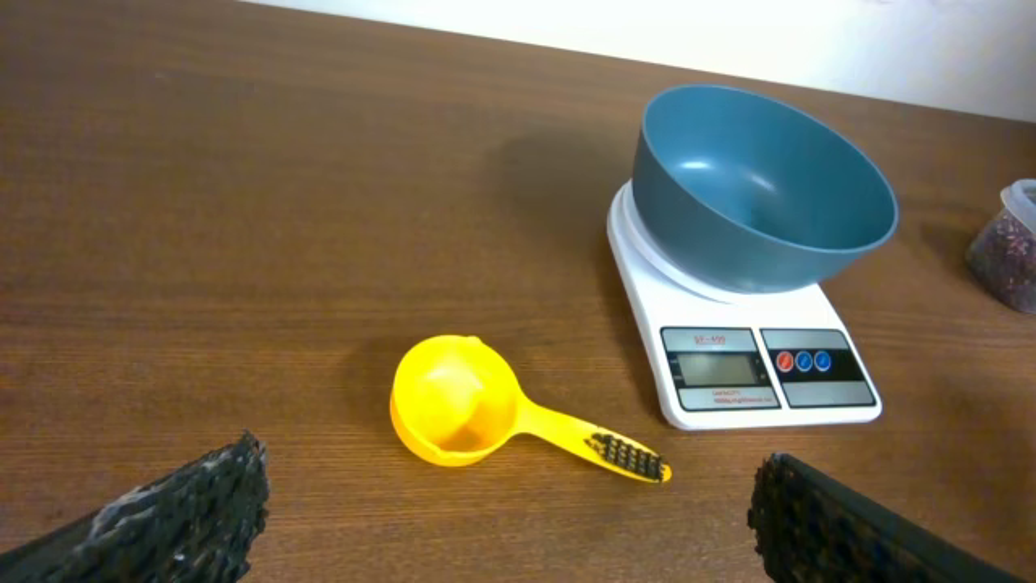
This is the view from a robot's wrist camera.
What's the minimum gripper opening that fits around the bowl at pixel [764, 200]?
157 mm
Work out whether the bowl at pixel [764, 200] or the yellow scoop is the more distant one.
The bowl
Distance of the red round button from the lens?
337 mm
